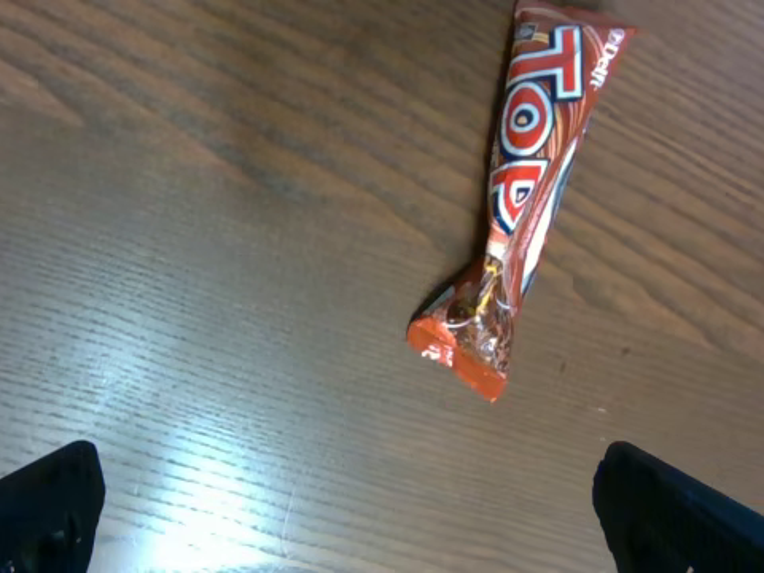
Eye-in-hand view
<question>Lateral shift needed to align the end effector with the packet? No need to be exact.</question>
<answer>Roughly 9cm right for the packet.</answer>
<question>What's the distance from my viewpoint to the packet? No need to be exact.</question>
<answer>About 21cm.</answer>
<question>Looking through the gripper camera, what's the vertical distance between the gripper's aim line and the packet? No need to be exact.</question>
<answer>That's 7cm up, gripper frame.</answer>
